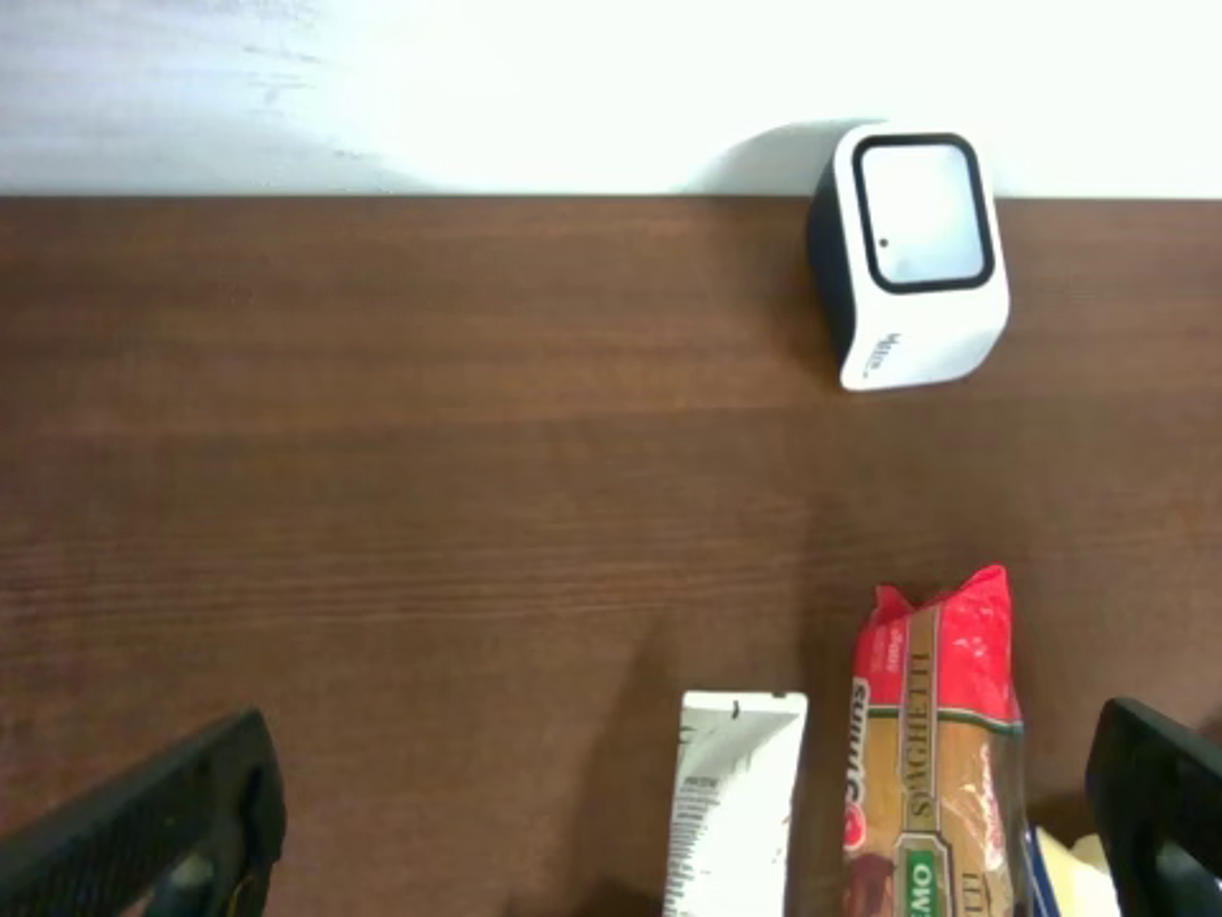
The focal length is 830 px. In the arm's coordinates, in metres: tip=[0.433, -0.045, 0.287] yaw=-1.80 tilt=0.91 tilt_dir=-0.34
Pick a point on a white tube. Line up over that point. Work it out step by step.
White tube: at (742, 727)
Spot straight below the gripper: (589, 831)
Error right in the image ≈ 0.060 m
Error up in the image ≈ 0.040 m
Image right, in the arm's axes = (cos(yaw), sin(yaw)) = (cos(-1.80), sin(-1.80)) = (-0.227, -0.974)
Image up, in the arm's axes = (-sin(yaw), cos(yaw)) = (0.974, -0.227)
Move = error right × image right + error up × image up = 0.060 × (-0.227, -0.974) + 0.040 × (0.974, -0.227) = (0.025, -0.068) m
Goal = tip + move = (0.433, -0.045) + (0.025, -0.068) = (0.458, -0.113) m
Length of the move = √(0.025² + (-0.068)²) = 0.072 m
Lined up already (within 0.02 m)? 0.072 ≥ 0.02, so no
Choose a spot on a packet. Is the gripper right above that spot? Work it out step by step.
Packet: at (933, 767)
Spot straight below the gripper: (589, 831)
Error right in the image ≈ 0.141 m
Error up in the image ≈ 0.025 m
Image right, in the arm's axes = (cos(yaw), sin(yaw)) = (cos(-1.80), sin(-1.80)) = (-0.227, -0.974)
Image up, in the arm's axes = (-sin(yaw), cos(yaw)) = (0.974, -0.227)
Move = error right × image right + error up × image up = 0.141 × (-0.227, -0.974) + 0.025 × (0.974, -0.227) = (-0.008, -0.143) m
Goal = tip + move = (0.433, -0.045) + (-0.008, -0.143) = (0.425, -0.188) m
Length of the move = √((-0.008)² + (-0.143)²) = 0.143 m
Lined up (within 0.02 m)? 0.143 ≥ 0.02, so no
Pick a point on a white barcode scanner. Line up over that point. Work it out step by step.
White barcode scanner: at (905, 253)
Spot straight below the gripper: (589, 831)
Error right in the image ≈ 0.149 m
Error up in the image ≈ 0.282 m
Image right, in the arm's axes = (cos(yaw), sin(yaw)) = (cos(-1.80), sin(-1.80)) = (-0.227, -0.974)
Image up, in the arm's axes = (-sin(yaw), cos(yaw)) = (0.974, -0.227)
Move = error right × image right + error up × image up = 0.149 × (-0.227, -0.974) + 0.282 × (0.974, -0.227) = (0.241, -0.209) m
Goal = tip + move = (0.433, -0.045) + (0.241, -0.209) = (0.674, -0.254) m
Length of the move = √(0.241² + (-0.209)²) = 0.319 m
Lined up already (within 0.02 m)? 0.319 ≥ 0.02, so no
